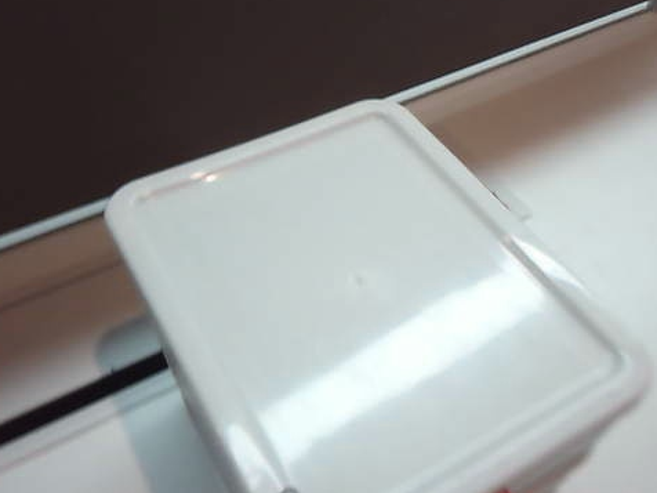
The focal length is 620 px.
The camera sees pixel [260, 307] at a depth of 207 mm.
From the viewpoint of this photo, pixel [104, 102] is 366 mm away.
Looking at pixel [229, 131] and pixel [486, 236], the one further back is pixel [229, 131].
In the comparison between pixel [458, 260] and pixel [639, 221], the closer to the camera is pixel [458, 260].
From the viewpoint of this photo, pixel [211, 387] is 188 mm away.
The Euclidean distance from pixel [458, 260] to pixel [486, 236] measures 16 mm.
